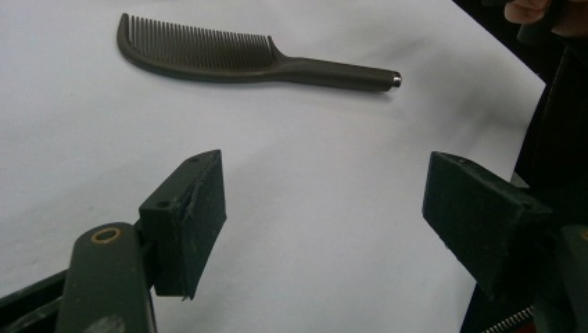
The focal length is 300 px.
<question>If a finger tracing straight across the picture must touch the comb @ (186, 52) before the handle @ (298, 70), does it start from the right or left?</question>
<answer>Left</answer>
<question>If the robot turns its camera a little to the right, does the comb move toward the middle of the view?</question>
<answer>No</answer>
